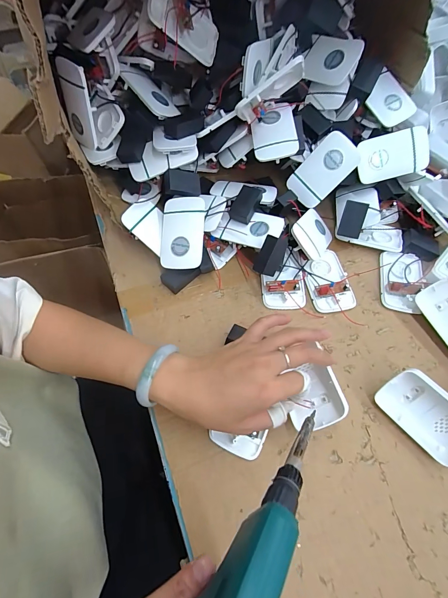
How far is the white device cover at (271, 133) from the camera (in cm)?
40.5
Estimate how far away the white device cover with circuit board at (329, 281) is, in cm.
41.0
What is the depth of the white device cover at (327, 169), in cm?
42.6
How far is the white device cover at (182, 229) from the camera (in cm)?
39.7
